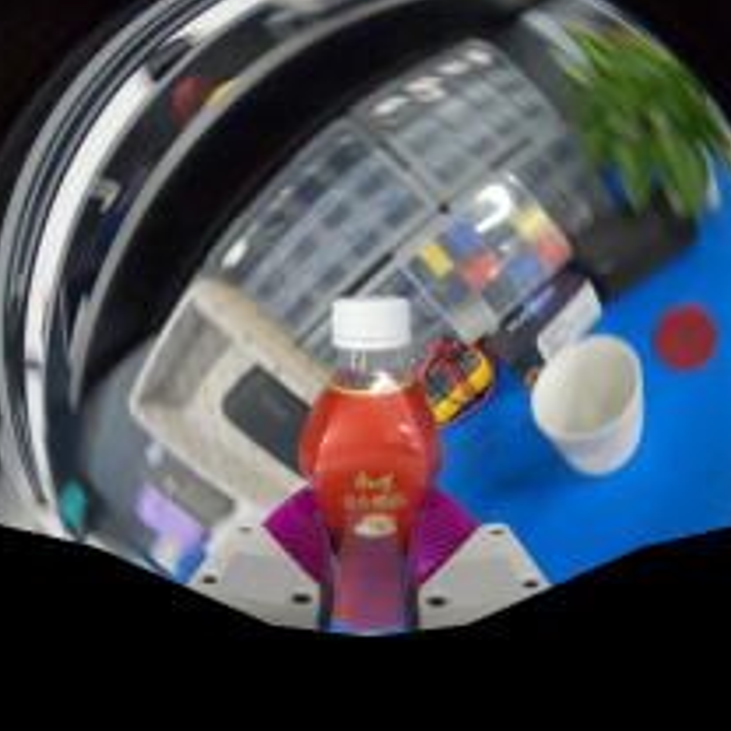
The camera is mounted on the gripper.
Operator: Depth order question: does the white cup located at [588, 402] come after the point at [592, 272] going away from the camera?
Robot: no
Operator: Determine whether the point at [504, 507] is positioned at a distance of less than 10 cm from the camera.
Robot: no
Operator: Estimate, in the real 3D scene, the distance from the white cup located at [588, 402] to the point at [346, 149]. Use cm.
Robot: Around 38.8 cm, point to point.
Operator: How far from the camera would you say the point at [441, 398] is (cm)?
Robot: 36.5 cm or so.
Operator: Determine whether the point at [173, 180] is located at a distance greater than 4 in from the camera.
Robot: yes
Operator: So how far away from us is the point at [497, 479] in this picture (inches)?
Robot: The depth is 10.7 in.
